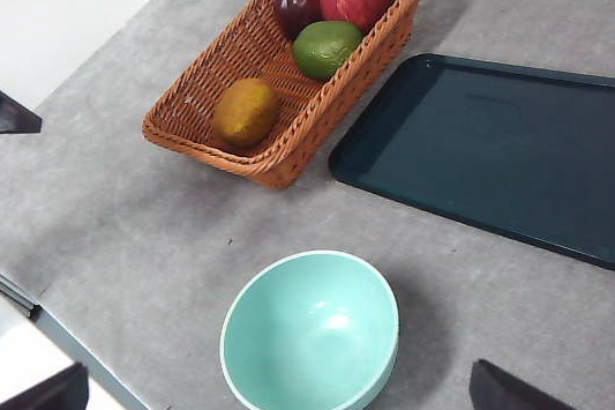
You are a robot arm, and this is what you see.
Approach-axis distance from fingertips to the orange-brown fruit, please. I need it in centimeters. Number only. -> 39.6
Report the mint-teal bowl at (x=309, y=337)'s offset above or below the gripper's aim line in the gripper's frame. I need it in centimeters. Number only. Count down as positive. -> +12.8
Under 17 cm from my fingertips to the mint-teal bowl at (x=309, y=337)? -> no
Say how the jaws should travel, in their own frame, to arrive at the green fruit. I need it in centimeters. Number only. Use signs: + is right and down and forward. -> [+4.6, -7.2, +42.4]
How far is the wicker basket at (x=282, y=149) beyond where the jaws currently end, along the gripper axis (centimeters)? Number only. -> 32.4
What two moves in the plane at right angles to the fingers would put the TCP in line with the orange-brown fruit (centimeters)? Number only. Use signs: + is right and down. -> [-3.3, -1.8]
